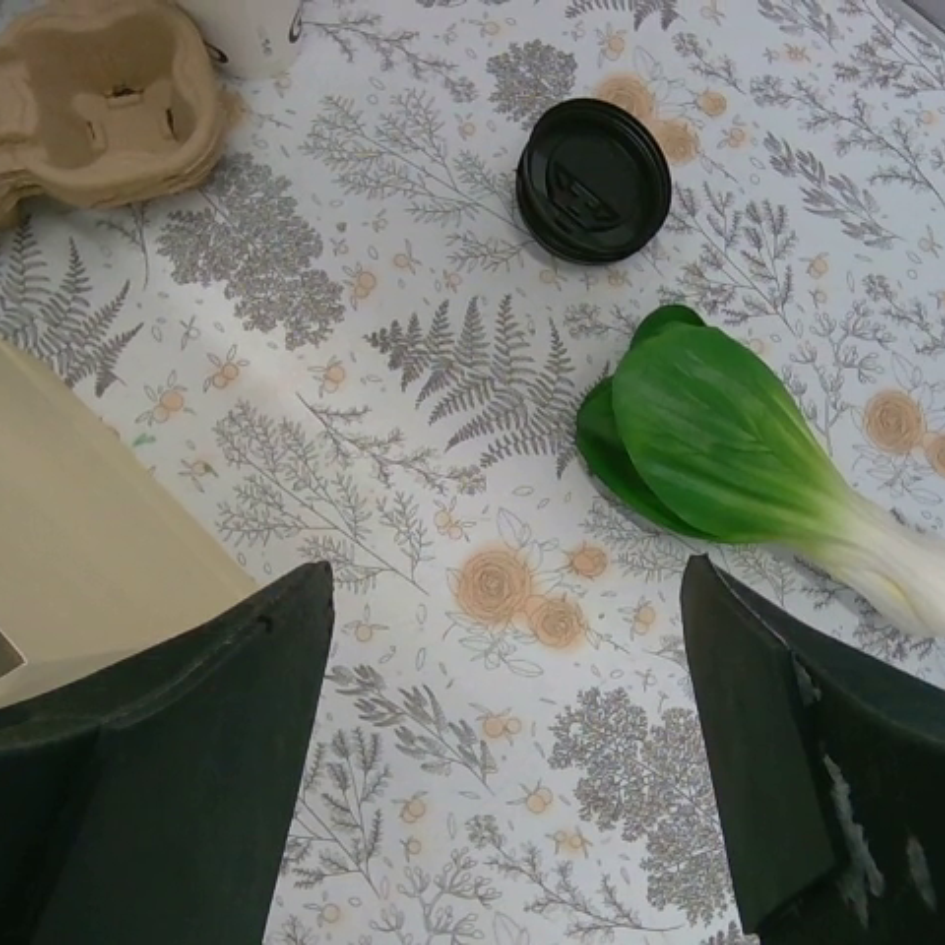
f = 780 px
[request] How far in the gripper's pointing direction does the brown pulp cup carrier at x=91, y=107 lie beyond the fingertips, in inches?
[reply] 14in forward.
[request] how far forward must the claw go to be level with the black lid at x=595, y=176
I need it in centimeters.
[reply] Close to 35cm.
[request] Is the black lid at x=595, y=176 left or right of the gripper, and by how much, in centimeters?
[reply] Roughly 5cm to the right for the black lid at x=595, y=176.
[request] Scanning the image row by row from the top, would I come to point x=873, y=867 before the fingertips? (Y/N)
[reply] N.
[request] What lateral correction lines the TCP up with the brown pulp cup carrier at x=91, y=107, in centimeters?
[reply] Around 24cm to the left.
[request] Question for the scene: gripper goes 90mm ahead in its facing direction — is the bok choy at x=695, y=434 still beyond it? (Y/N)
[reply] Y.
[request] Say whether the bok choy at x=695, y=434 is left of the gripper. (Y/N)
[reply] N.
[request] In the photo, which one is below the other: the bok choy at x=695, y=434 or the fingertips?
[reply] The fingertips appear below the bok choy at x=695, y=434 in the photo.
